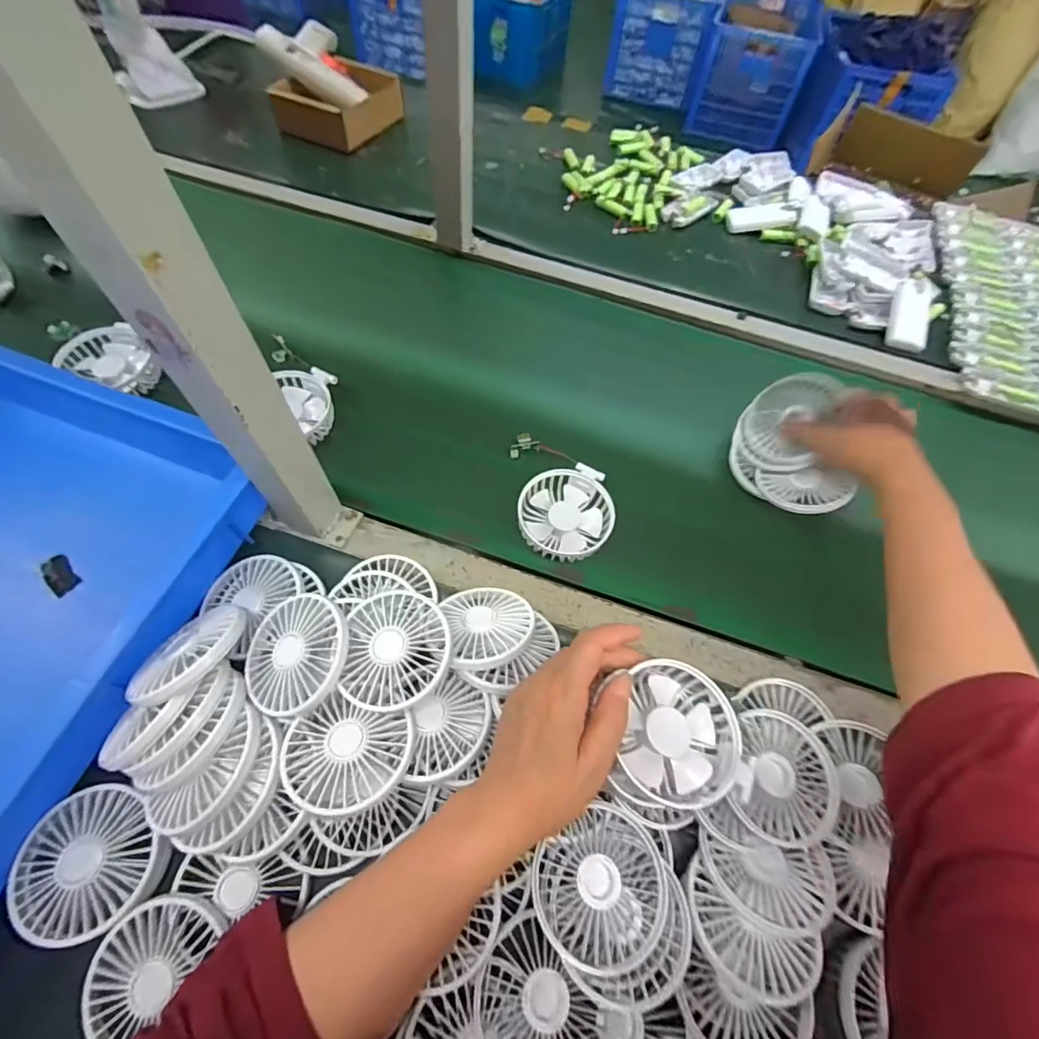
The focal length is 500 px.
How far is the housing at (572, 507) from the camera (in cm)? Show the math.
Edge pixels: (517, 512), (615, 512)
Real span ≈ 9.6 cm
Span in pixels = 615 − 517 = 98 px
Distance = focal length × real span / span in pixels = 500 × 9.6 / 98 = 49.0 cm
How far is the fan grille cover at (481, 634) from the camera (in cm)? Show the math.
Edge pixels: (443, 613), (535, 613)
Real span ≈ 7.5 cm
Span in pixels = 535 − 443 = 92 px
Distance = focal length × real span / span in pixels = 500 × 7.5 / 92 = 40.8 cm
